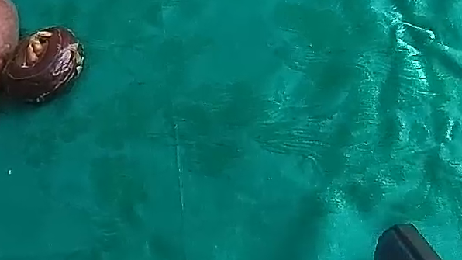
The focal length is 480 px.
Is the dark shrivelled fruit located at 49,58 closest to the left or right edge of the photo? Left.
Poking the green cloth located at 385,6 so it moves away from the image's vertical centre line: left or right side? Left.
